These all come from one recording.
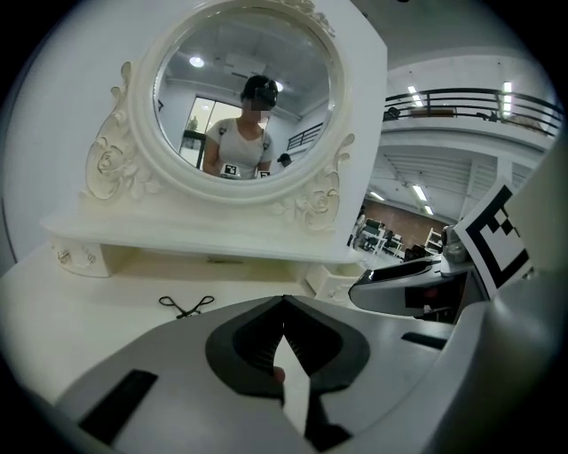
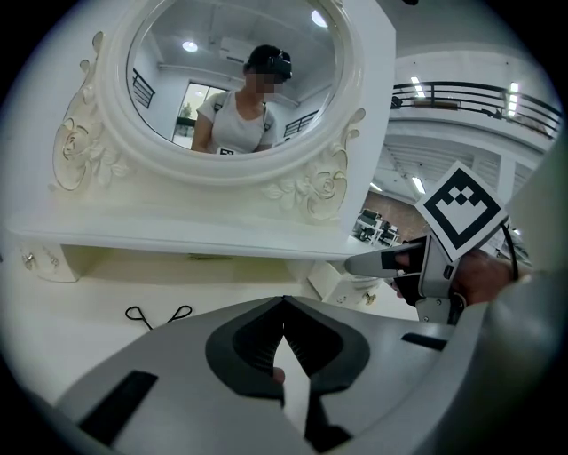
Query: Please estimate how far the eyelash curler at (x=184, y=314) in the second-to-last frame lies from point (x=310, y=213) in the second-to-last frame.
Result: Estimated: 34.2cm.
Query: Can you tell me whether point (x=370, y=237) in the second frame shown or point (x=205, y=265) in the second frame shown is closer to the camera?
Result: Point (x=205, y=265) in the second frame shown is the nearer one.
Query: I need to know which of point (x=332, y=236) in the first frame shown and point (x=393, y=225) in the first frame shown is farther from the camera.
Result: I think point (x=393, y=225) in the first frame shown.
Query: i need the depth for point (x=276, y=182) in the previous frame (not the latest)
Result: Its depth is about 28.7cm.
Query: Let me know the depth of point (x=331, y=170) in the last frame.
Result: Close to 29.0cm.
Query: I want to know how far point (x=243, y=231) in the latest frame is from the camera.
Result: Approximately 19.0cm.
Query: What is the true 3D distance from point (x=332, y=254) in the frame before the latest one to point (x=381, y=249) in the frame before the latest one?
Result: 536.4cm
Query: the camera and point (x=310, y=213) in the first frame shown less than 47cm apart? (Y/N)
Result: Y
